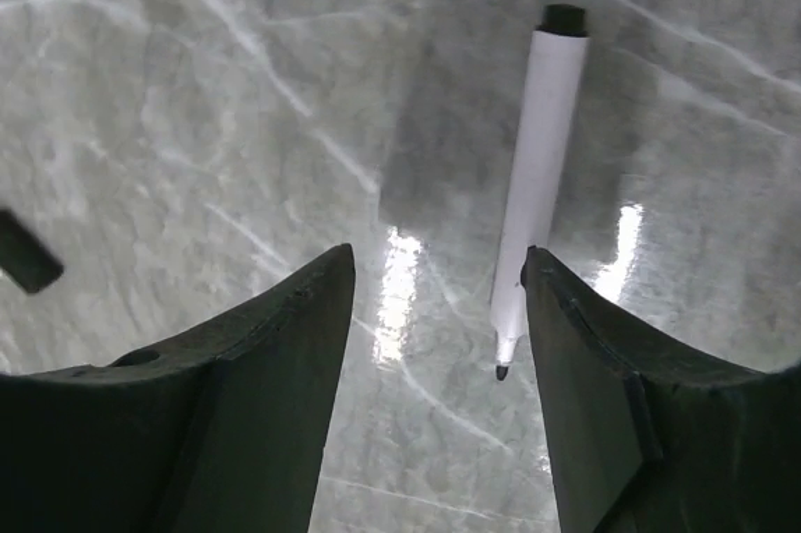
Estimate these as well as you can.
> If this photo were rotated a full 360 degrees, would the black cap at pixel (27, 253) end up to the right or left of the black-tipped white pen at pixel (537, 170)?
left
> If one arm comes in from the left edge of the photo and another from the right, which arm is nearer to the black-tipped white pen at pixel (537, 170), right or left?
right
> Suppose you stand behind the camera facing the same way. Which shoulder, right or left, is the black cap at pixel (27, 253) farther from?
right
> Zoomed in at the bottom of this image and scrolling up, which of the black-tipped white pen at pixel (537, 170) or the black cap at pixel (27, 253) comes into view first?
the black cap
